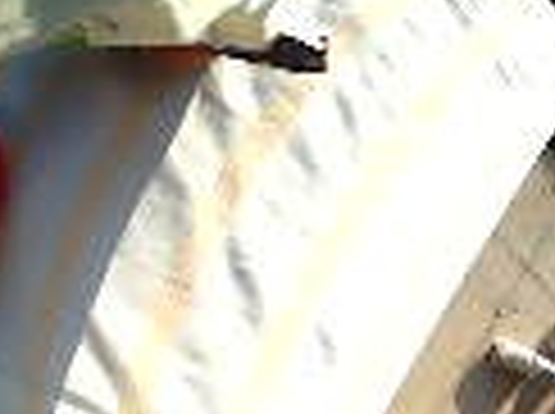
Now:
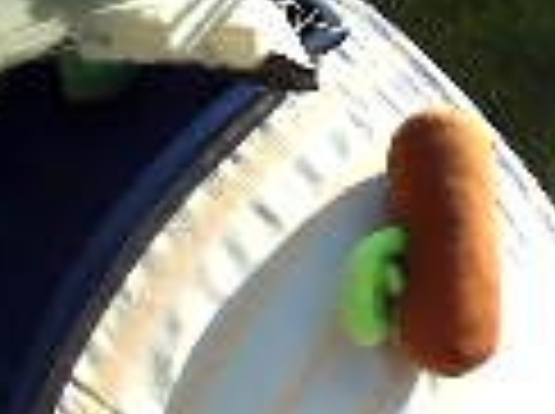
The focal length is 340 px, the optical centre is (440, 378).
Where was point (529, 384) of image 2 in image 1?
[434, 137]
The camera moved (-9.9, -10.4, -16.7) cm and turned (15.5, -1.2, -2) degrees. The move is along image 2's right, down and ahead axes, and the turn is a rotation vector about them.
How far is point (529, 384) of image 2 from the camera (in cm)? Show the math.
Match in image 1: (434, 137)
Lens distortion: too large to triangulate
Depth ~ 38.8 cm
